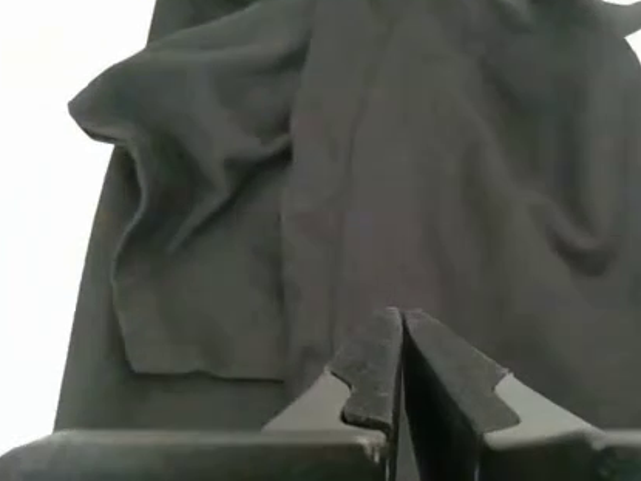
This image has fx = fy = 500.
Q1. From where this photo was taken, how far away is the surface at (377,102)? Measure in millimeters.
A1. 227 mm.

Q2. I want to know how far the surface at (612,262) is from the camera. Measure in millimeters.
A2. 194 mm.

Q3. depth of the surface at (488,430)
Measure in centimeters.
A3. 5.8 cm.

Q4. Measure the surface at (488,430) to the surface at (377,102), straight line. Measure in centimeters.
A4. 19.0 cm.

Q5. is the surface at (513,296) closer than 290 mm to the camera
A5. Yes.

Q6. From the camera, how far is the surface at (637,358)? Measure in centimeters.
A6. 17.5 cm.

